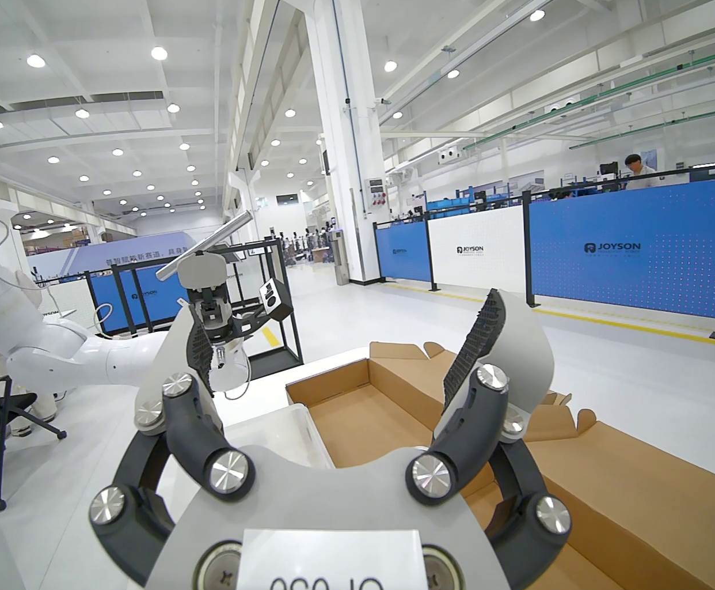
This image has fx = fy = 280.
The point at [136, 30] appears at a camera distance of 2.6 meters.
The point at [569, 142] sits 4.0 meters from the camera.
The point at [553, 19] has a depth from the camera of 3.3 meters.
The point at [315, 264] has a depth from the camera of 4.9 meters.
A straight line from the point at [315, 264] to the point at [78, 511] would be 4.1 meters long.
